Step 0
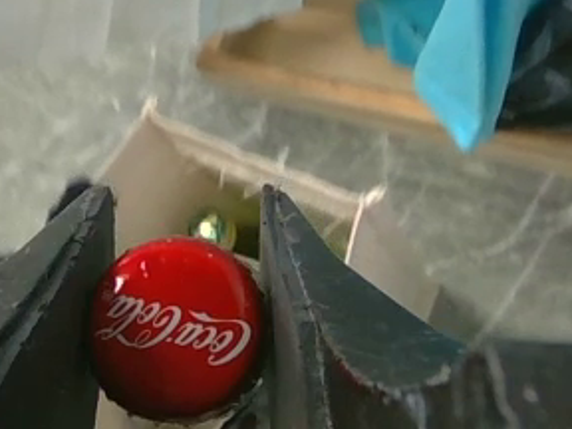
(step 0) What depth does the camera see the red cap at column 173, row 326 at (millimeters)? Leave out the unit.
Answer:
115
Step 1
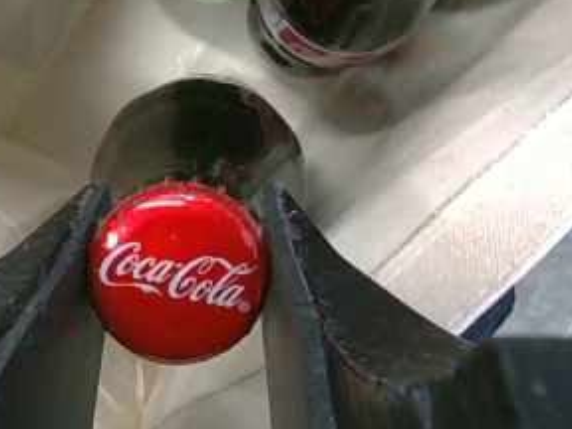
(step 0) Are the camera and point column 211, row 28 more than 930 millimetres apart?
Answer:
no
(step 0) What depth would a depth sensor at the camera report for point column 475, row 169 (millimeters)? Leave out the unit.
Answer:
639
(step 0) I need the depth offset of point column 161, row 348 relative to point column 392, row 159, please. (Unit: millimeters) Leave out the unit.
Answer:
-544
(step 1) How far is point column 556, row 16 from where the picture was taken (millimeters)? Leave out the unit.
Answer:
225
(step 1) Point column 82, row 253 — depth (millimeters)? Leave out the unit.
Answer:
111
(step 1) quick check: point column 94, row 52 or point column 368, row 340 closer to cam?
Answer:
point column 368, row 340
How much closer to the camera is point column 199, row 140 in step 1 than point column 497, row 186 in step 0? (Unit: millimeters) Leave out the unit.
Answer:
453
